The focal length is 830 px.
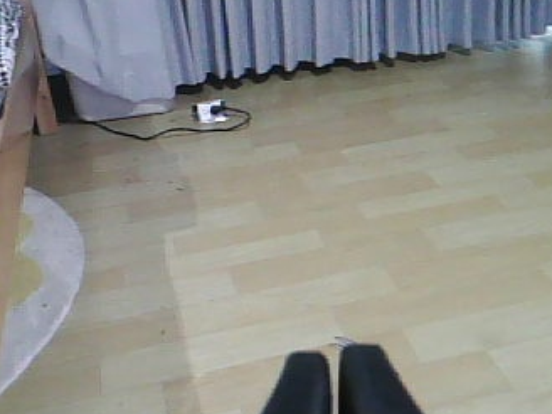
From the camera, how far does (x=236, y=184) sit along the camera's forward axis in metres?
2.378

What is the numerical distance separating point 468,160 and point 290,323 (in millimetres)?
857

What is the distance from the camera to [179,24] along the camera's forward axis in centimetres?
297.3

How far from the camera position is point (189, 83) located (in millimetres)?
3075

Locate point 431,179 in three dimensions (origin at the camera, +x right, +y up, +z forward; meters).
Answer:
(0.423, 0.075, 2.241)

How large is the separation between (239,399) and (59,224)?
891 millimetres

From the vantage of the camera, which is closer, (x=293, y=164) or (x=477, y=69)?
(x=293, y=164)

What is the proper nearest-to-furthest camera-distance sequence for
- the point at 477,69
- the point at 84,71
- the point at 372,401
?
the point at 372,401, the point at 84,71, the point at 477,69

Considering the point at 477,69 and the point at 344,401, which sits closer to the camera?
the point at 344,401

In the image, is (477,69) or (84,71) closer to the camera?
(84,71)

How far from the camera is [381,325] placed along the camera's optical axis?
65.19 inches

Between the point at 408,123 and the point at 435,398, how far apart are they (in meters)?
1.318

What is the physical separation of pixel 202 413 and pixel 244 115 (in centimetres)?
150.6

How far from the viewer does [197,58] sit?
9.982 ft

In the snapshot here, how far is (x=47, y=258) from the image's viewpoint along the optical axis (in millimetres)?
2063

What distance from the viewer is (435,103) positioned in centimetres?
275.9

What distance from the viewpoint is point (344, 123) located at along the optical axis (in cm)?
266.3

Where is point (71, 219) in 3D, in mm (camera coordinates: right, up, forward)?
(-536, -34, 2243)

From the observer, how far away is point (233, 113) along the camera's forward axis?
2.889 metres

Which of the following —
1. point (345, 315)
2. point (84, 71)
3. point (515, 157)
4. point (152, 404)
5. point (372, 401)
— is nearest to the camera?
point (372, 401)

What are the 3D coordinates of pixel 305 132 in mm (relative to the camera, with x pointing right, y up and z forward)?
(94, 236, 2633)

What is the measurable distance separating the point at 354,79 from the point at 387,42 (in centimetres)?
20.5

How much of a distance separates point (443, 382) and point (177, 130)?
5.097 ft
